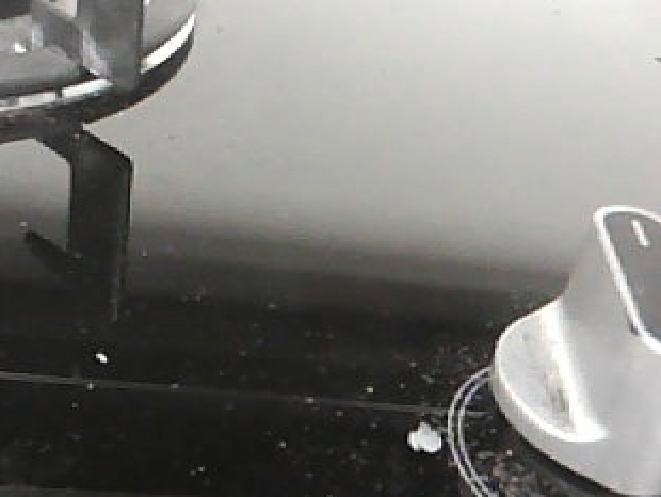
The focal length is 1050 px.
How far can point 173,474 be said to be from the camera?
172 mm

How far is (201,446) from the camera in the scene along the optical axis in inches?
7.01

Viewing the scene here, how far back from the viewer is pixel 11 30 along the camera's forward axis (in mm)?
283

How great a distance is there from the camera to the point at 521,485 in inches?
7.16

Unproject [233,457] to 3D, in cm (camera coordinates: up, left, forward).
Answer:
(-3.5, 1.6, 17.7)

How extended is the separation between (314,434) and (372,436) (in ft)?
0.034

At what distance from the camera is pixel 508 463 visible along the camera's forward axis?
18.6 cm

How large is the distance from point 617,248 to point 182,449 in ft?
0.268

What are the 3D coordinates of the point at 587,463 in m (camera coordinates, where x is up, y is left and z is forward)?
(-0.036, -0.043, 0.172)

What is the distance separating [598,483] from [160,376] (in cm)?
8.0

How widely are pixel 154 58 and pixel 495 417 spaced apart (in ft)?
0.490

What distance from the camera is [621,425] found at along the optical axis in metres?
0.167

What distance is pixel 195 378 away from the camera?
0.630 feet

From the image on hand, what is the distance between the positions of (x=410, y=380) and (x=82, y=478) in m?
0.065

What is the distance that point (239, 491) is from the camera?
171 mm

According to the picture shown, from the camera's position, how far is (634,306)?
16.6cm

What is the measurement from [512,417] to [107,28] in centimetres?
14.2

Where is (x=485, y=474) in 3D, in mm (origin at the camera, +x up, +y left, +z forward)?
(-40, -27, 183)
